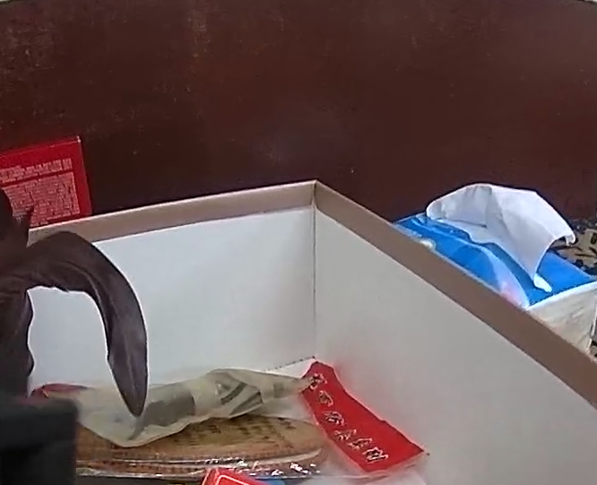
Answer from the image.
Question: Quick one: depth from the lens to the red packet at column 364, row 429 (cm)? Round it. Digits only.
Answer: 28

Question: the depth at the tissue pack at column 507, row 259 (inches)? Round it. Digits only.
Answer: 12

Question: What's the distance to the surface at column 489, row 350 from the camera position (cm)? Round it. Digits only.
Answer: 21

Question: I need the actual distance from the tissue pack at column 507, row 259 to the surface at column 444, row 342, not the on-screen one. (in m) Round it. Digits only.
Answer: 0.10

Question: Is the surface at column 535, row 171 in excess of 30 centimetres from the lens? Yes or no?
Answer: yes

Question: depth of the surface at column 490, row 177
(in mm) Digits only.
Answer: 501

